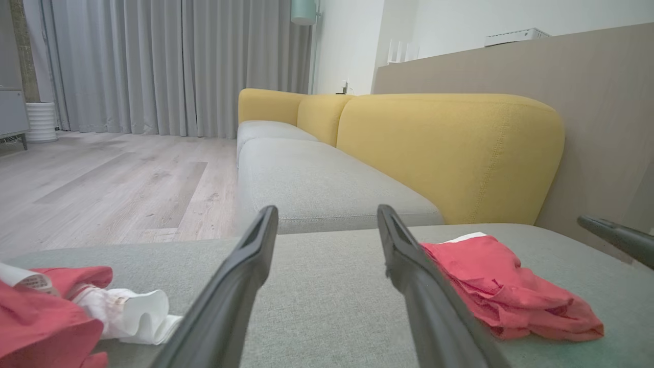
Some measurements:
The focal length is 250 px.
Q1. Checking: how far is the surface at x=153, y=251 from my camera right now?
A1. About 13.3 inches.

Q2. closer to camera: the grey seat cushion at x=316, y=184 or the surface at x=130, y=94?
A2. The grey seat cushion at x=316, y=184.

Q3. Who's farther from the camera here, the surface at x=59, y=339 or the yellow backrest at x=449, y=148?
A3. The yellow backrest at x=449, y=148.

